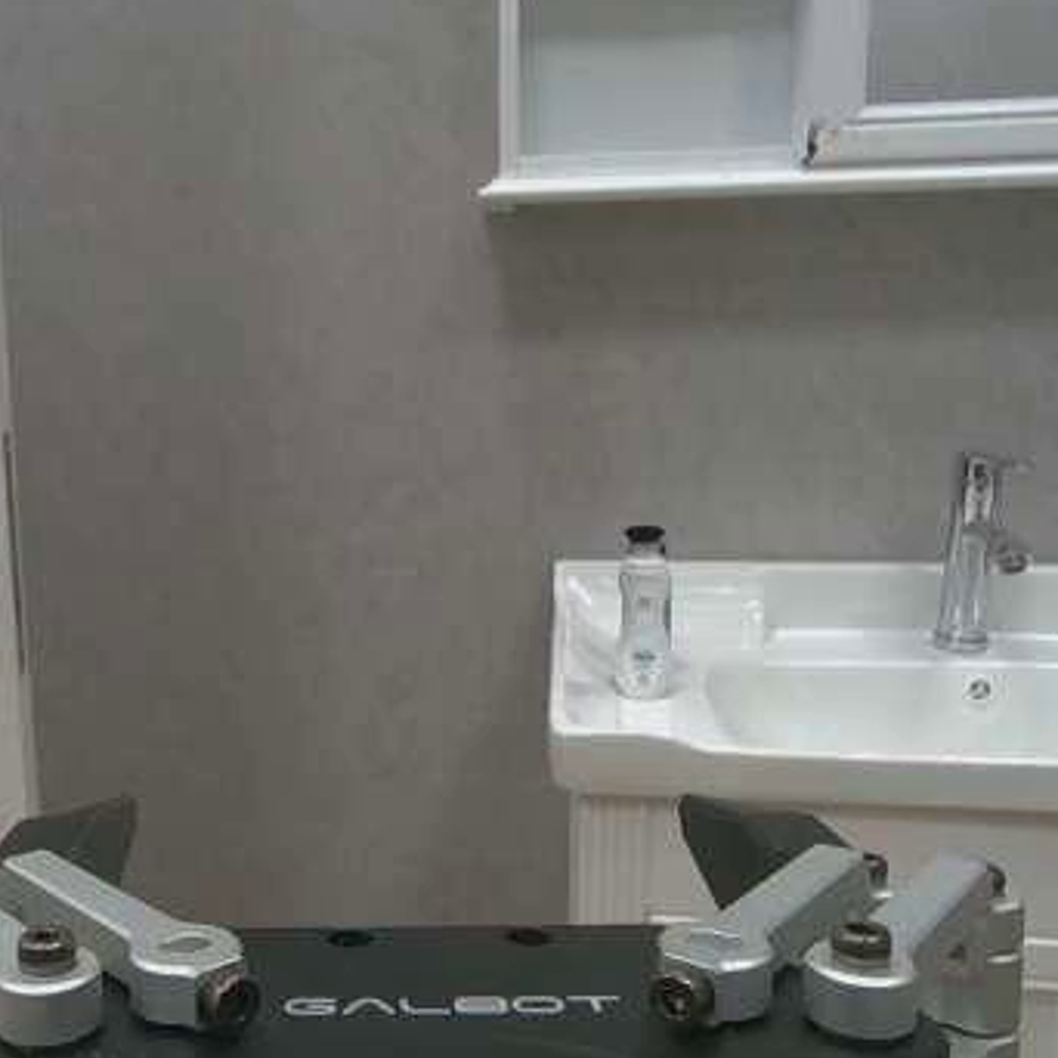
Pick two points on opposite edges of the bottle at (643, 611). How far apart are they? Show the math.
Actual span ≈ 14.6 cm
Edges: (643, 527), (643, 697)
Span in the image = 697 - 527 = 170 px
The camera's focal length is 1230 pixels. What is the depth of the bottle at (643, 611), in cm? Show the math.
Distance from the camera = focal length * actual span / span in the image = 1230 * 14.6 / 170 = 105.6 cm
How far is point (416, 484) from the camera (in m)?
1.301
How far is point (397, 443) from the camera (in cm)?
129.6
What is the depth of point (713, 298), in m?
1.219
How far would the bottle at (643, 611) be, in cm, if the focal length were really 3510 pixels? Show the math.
Distance from the camera = focal length * actual span / span in the image = 3510 * 14.6 / 170 = 301.4 cm
